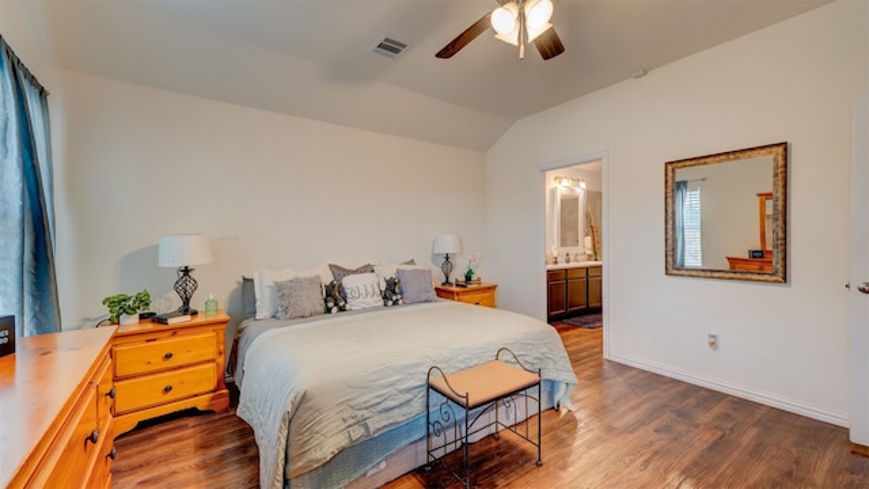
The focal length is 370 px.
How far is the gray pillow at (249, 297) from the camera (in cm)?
328.1
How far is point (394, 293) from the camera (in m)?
3.45
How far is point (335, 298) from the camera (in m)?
3.17
